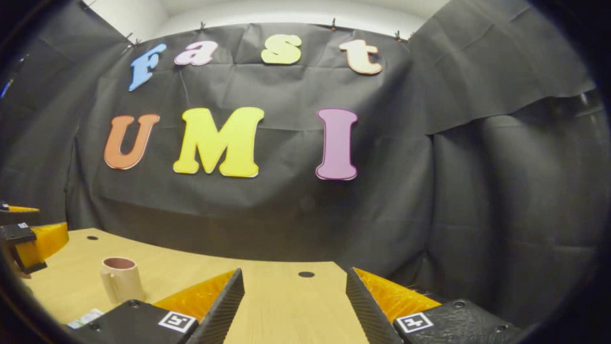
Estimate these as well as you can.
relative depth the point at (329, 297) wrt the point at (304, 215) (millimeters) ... -299
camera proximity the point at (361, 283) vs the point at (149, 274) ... point at (361, 283)
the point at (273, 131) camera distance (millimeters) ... 784
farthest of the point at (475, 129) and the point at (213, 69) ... point at (213, 69)
